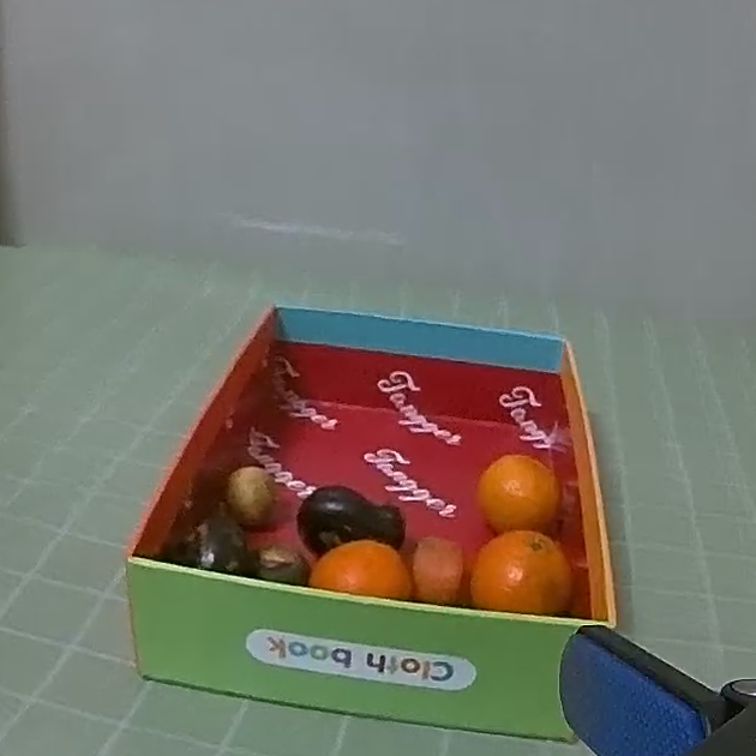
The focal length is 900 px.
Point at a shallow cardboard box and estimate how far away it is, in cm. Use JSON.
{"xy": [366, 675], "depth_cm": 29.7}
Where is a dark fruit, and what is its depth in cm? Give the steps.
Position in the image: (340, 519)
Edge pixels: (296, 523), (401, 513)
Size in the image = sqrt((401 - 296)^2 + (523 - 513)^2) = 105 px
Physical size ≈ 4.3 cm
Depth = focal length * physical size / size in the image = 900 * 4.3 / 105 = 36.9 cm
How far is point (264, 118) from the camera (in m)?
0.707
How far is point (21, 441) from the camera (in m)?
0.474
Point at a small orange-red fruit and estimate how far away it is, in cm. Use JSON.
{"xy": [436, 567], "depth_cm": 34.3}
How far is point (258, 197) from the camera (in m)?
0.740
